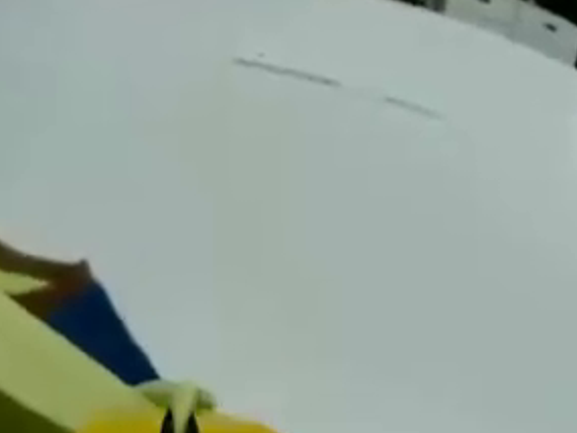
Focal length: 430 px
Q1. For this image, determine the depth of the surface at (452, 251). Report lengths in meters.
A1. 0.282 meters

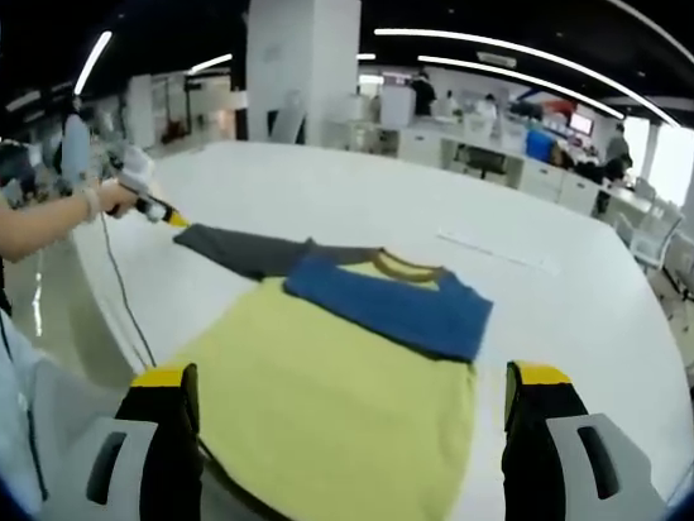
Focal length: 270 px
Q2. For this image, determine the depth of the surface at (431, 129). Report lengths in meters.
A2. 2.305 meters

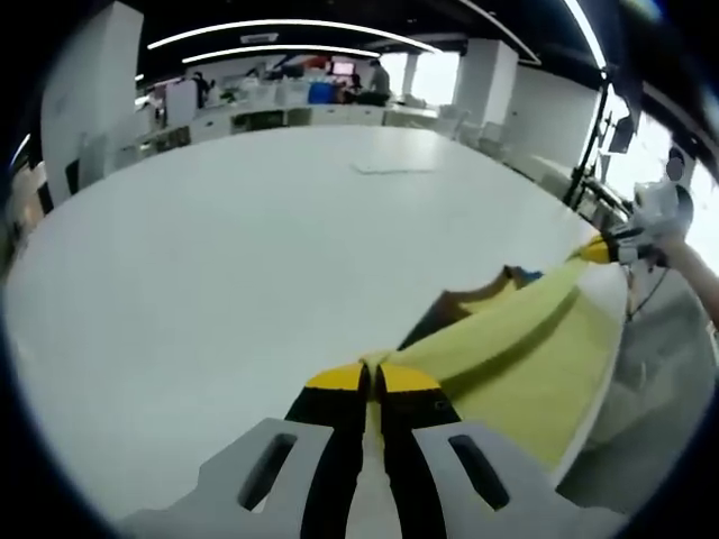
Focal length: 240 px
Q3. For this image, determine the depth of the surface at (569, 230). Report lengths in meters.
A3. 0.462 meters

